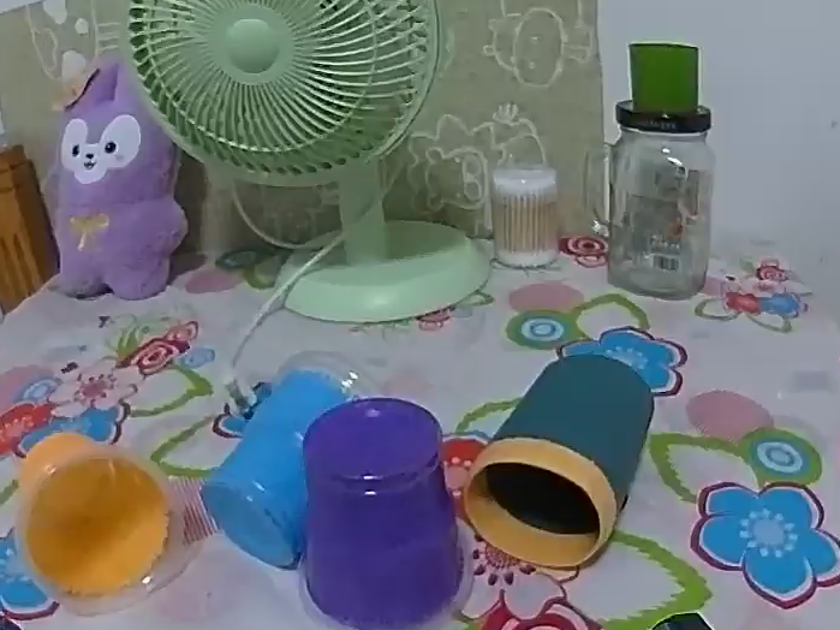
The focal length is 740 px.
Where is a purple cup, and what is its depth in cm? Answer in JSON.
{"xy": [382, 521], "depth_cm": 26.6}
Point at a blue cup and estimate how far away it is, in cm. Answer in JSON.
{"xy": [270, 467], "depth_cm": 31.7}
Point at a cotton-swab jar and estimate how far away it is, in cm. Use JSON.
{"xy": [526, 218], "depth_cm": 57.3}
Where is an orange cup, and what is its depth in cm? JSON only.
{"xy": [90, 524], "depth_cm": 34.2}
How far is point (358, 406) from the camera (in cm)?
28.8
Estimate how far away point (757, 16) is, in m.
0.50
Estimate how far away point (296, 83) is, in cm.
41.9
